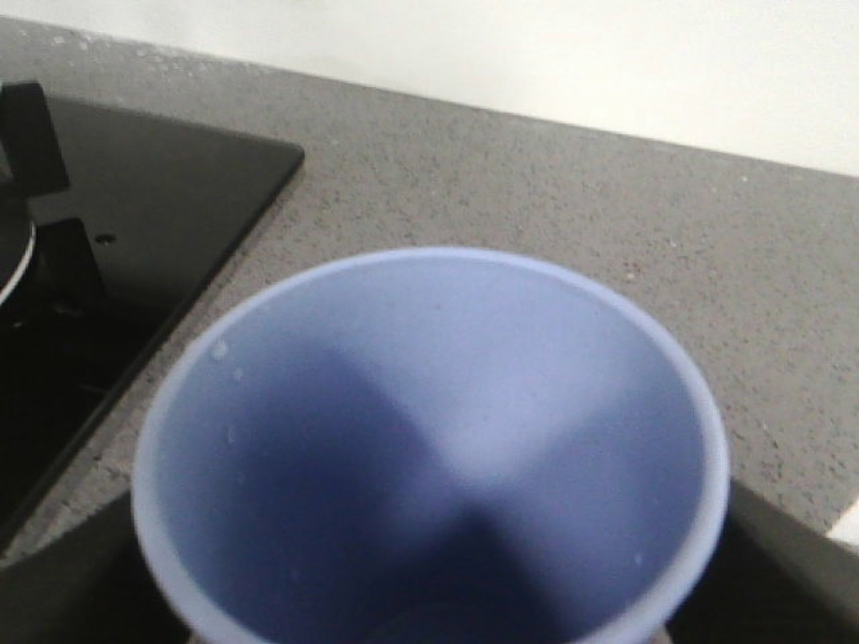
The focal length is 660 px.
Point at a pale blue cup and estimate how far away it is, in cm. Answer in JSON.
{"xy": [430, 443], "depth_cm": 12.8}
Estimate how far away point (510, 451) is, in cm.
12.4
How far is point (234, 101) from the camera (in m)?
0.40
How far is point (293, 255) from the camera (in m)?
0.30
